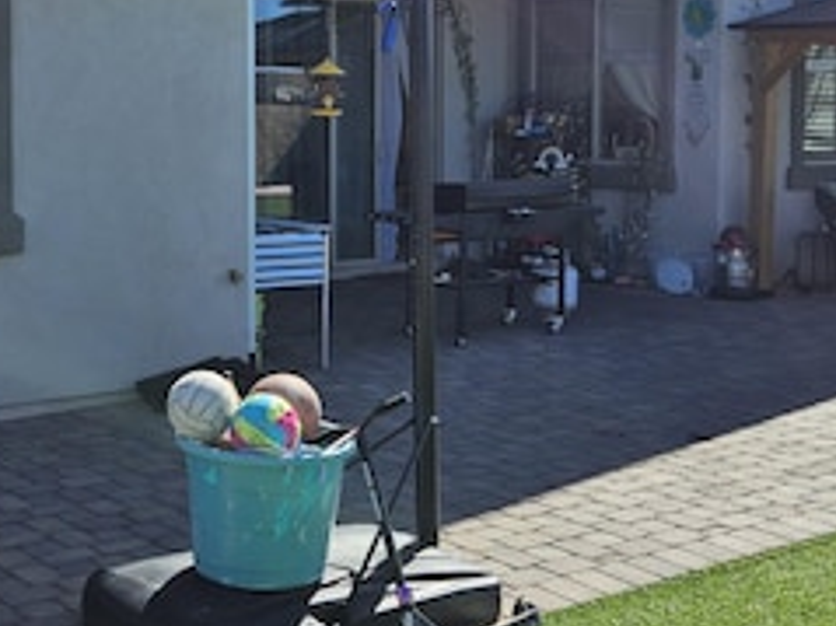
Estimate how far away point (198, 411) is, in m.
3.996
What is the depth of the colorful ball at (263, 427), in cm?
398.4
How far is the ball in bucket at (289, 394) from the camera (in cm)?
416.8
